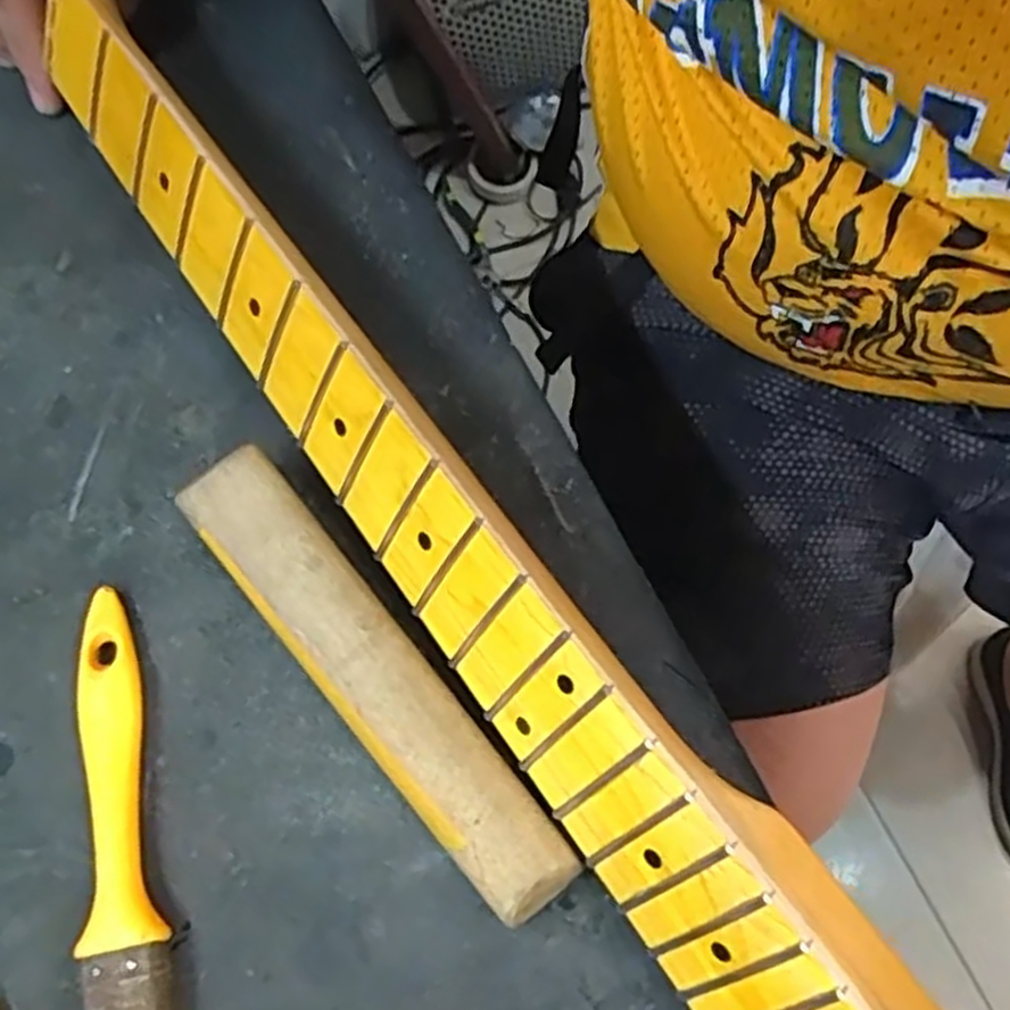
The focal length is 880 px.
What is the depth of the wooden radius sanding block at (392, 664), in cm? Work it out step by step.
Edge pixels: (211, 467), (550, 901)
Physical size ≈ 18.2 cm
Size in pixels = √((550 − 211)² + (901 − 467)²) = 551 px
Depth = focal length × physical size / size in pixels = 880 × 18.2 / 551 = 29.1 cm
